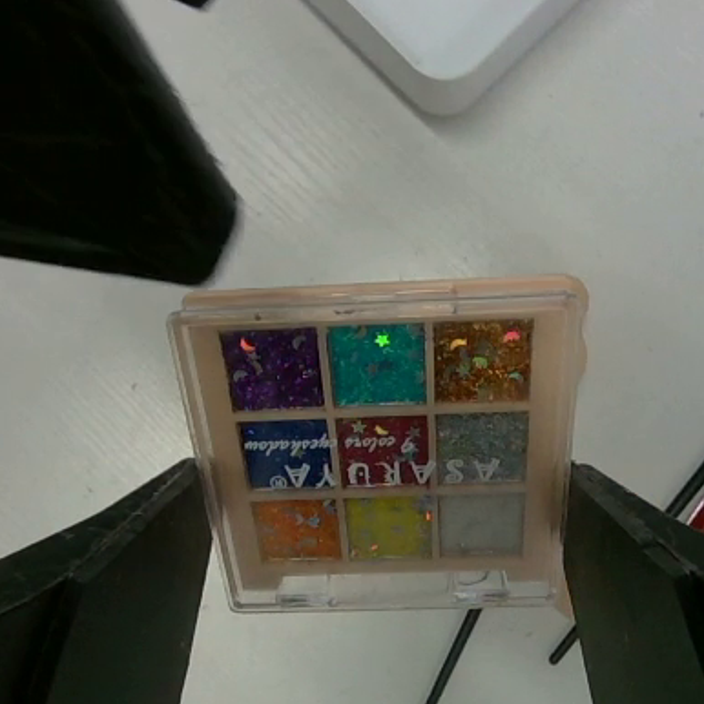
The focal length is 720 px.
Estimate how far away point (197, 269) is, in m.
0.084
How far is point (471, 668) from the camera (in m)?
0.328
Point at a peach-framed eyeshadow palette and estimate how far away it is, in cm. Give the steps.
Pixel: (382, 445)
Endpoints: (197, 450), (569, 440)
Size in pixels = sqrt((569 - 197)**2 + (450 - 440)**2) = 372 px
Physical size ~ 6.8 cm
Depth = focal length * physical size / size in pixels = 720 * 6.8 / 372 = 13.2 cm
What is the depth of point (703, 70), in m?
0.331
